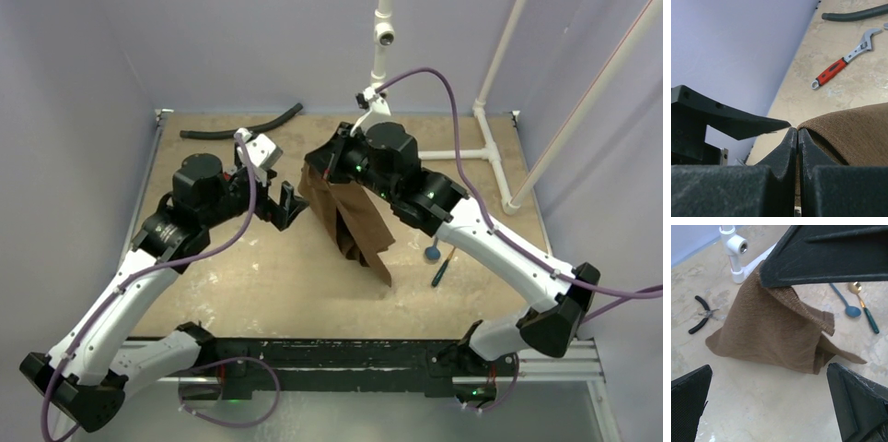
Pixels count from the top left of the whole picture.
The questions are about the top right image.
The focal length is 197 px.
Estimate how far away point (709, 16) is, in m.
0.556
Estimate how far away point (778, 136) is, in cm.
67.4
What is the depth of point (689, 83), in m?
0.572
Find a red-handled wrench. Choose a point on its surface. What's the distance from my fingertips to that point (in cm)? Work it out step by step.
Where the fingertips would meet: pixel (797, 131), depth ≈ 15.0 cm
Red-handled wrench: pixel (840, 65), depth ≈ 57.7 cm
Ahead = object depth − fingertip depth = 57.7 − 15.0 = 42.7 cm
Right of the fingertips ≈ 12.0 cm
Down from the fingertips ≈ -15.1 cm
Distance = √(ahead² + right² + down²) = √(42.7² + 12.0² + (-15.1)²) = 46.9 cm
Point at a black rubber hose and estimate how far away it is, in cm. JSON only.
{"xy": [871, 10], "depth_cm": 55.1}
